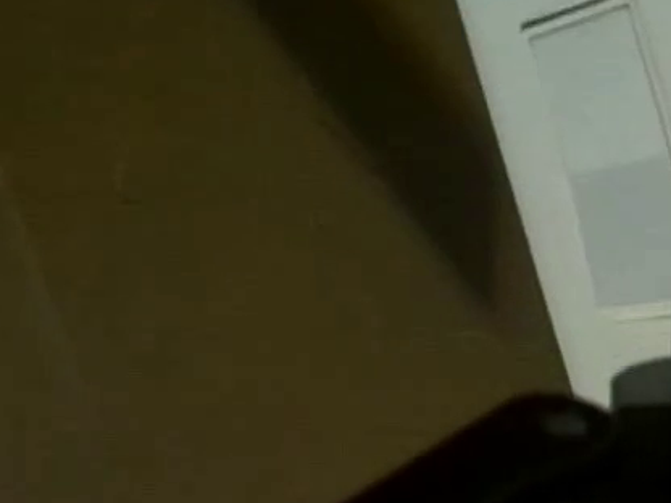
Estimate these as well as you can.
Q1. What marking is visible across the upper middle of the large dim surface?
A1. A broad, dark, shadow-like diagonal band runs across it.

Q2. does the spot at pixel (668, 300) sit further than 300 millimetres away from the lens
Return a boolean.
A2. false

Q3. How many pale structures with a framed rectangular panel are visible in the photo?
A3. There is one such structure visible.

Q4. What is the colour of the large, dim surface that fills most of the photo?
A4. Dark olive brown.

